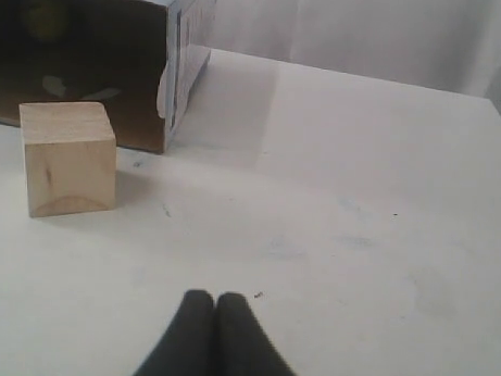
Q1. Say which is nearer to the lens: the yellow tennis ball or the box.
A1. It's the box.

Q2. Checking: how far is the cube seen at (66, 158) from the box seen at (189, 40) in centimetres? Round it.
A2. It comes to 19cm.

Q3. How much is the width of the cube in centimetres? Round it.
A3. I'd estimate 6cm.

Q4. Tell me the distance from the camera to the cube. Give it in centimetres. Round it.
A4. 36cm.

